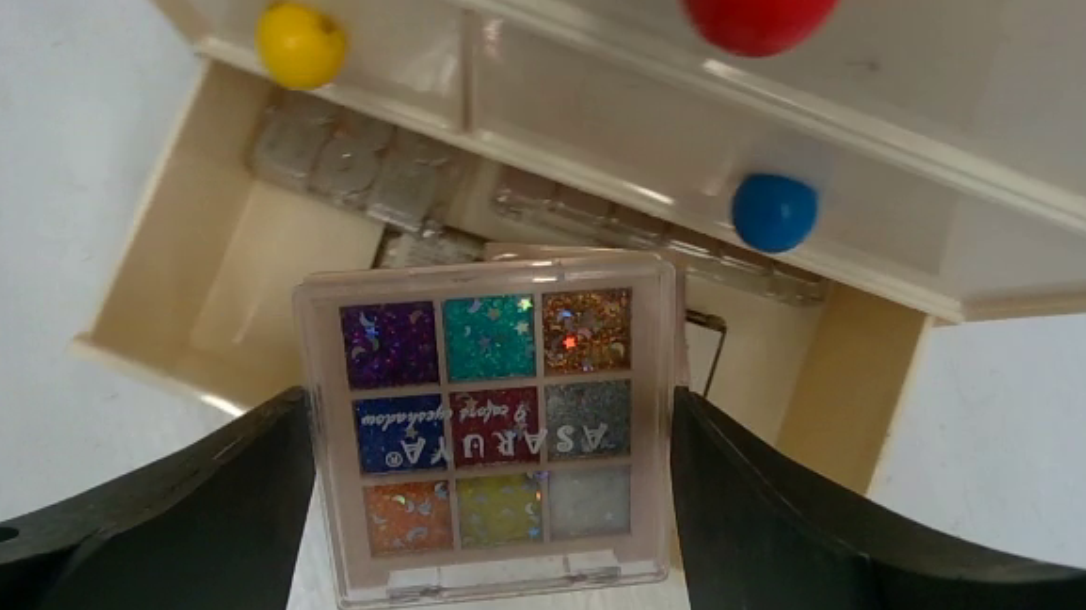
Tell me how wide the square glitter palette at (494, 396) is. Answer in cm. 6.8 centimetres
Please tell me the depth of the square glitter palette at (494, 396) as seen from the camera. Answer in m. 0.139 metres
